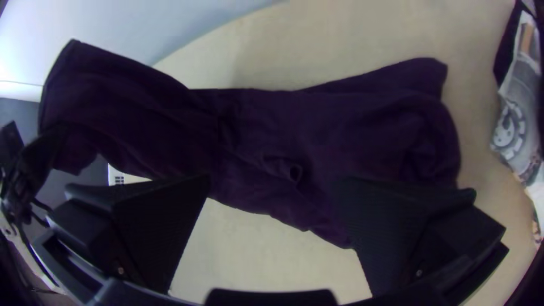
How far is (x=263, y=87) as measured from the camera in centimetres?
24.8

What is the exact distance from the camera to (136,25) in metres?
0.308

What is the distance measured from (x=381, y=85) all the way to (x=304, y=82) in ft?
0.302

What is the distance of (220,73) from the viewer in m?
0.302

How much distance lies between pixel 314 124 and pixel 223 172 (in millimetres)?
125

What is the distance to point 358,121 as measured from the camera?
0.498 feet

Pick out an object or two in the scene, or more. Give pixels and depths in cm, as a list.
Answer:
- t-shirt [318, 130]: 17.5 cm

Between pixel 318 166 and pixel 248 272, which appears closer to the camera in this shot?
pixel 318 166

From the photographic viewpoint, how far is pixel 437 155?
0.380 feet

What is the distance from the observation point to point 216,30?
32.5cm

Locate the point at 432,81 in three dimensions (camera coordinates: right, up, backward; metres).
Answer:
(0.137, 0.041, -0.121)

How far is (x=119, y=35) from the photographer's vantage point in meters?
0.324

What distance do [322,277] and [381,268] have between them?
0.616 ft

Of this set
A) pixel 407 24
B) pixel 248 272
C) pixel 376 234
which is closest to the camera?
pixel 376 234

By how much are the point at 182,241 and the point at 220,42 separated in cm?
32.2

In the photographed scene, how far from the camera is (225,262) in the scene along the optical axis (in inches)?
10.76

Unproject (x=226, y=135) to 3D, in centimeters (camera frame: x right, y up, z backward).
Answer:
(-5.5, -0.6, -23.0)
